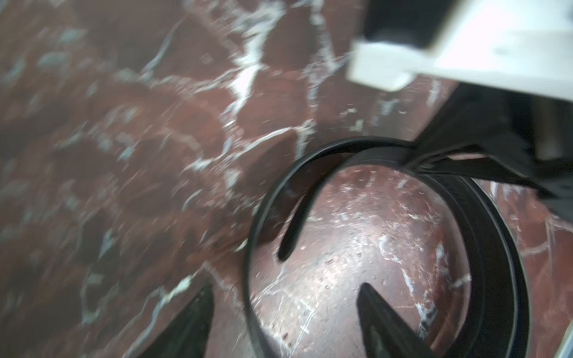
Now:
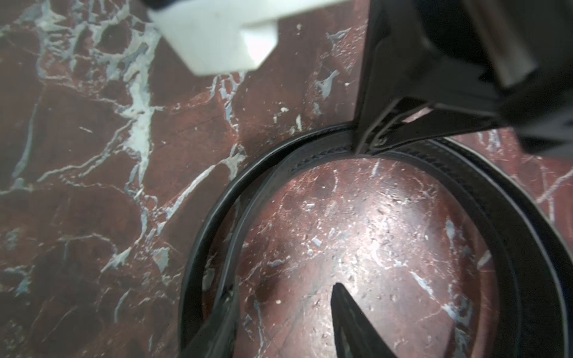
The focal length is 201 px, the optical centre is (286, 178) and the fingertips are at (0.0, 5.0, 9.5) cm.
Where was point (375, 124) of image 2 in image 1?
[437, 152]
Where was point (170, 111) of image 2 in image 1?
[270, 74]
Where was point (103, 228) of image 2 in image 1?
[196, 136]
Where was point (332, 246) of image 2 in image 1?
[353, 225]
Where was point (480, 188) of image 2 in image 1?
[483, 229]
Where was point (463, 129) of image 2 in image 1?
[494, 177]
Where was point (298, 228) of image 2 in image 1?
[333, 202]
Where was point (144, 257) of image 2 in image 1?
[218, 172]
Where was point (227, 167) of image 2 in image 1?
[297, 134]
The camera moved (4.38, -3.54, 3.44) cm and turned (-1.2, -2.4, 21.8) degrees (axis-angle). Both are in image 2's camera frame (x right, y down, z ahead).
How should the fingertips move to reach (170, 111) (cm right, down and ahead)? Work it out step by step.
Match in image 1: (270, 74)
Lens distortion: small
Corrected for the turn = (270, 74) rotated by (1.2, 2.4, -21.8) degrees = (240, 81)
Shift in x = 240 - 170 = 70 px
Pixels from centre = 240 - 286 = -46 px
Depth = (focal length × move right - pixels from centre × move ahead) / shift = (201 × 4.38 - (-46) × 3.44) / 70 = (880.38 - (-158.24)) / 70 = 1038.62 / 70 = 14.8 cm
Right of the camera ≈ -8.5 cm
Down from the camera ≈ -4.7 cm
Offset = (right, down, depth) - fingertips = (-8.5, -4.7, 14.8) - (0.0, 5.0, 9.5) = (-8.5, -9.7, 5.3) cm
Between the fingers? no
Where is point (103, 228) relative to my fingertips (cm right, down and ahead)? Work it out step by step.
Match in image 1: (196, 136)
Lens distortion: small
Corrected for the turn = (196, 136) rotated by (1.2, 2.4, -21.8) degrees = (196, 167)
Shift in x = 196 - 103 = 93 px
Pixels from centre = 196 - 286 = -90 px
Depth = (focal length × move right - pixels from centre × move ahead) / shift = (201 × 4.38 - (-90) × 3.44) / 93 = (880.38 - (-309.6)) / 93 = 1189.98 / 93 = 12.8 cm
Right of the camera ≈ -11.7 cm
Down from the camera ≈ 3.0 cm
Offset = (right, down, depth) - fingertips = (-11.7, 3.0, 12.8) - (0.0, 5.0, 9.5) = (-11.7, -2.0, 3.3) cm
Between the fingers? no
